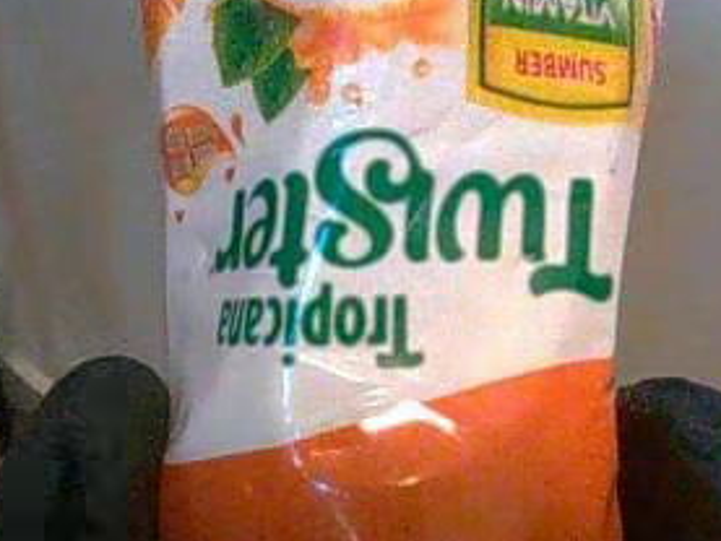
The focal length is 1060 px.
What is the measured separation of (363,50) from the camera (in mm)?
74

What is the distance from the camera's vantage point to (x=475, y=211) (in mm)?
74

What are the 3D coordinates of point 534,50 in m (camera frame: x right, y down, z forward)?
(0.012, -0.015, 0.076)

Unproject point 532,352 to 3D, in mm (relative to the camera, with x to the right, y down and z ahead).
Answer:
(12, 6, 75)

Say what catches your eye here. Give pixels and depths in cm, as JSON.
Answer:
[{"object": "plastic Tropicana Twister bottle", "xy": [389, 206], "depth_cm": 7.3}]

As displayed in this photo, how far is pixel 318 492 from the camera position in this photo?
74 mm

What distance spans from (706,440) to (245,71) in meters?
0.043

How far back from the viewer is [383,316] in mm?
73

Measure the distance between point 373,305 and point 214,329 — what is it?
14 mm

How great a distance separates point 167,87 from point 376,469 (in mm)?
35

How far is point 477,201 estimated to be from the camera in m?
0.074

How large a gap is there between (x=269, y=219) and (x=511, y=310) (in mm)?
18

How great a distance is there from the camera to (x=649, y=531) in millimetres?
79

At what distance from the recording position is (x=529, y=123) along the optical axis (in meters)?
0.075

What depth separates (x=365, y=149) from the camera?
0.074 meters
